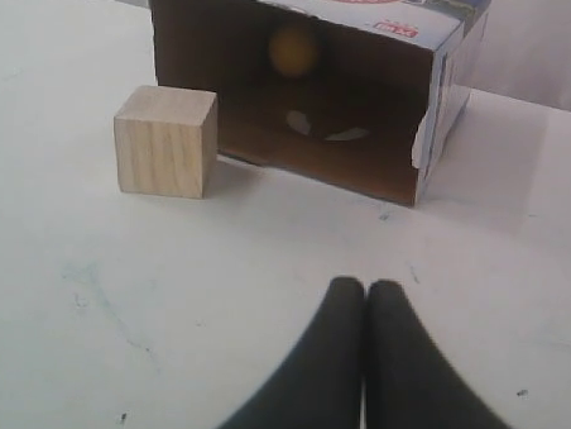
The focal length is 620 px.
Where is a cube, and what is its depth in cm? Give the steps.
Location: (167, 127)
Edge pixels: (160, 194), (169, 88)
Apparent size = √((169 − 160)² + (194 − 88)²) = 106 px
Real size ≈ 8.0 cm
Depth = focal length × real size / apparent size = 620 × 8.0 / 106 = 46.8 cm
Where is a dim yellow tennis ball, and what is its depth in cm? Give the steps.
Location: (293, 44)
Edge pixels: (294, 23), (294, 77)
Apparent size = 77 − 23 = 54 px
Real size ≈ 5.8 cm
Depth = focal length × real size / apparent size = 620 × 5.8 / 54 = 66.6 cm
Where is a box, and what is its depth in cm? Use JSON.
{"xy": [363, 124], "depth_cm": 59.5}
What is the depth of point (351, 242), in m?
0.442
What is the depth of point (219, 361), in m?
0.337
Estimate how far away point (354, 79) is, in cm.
69.0
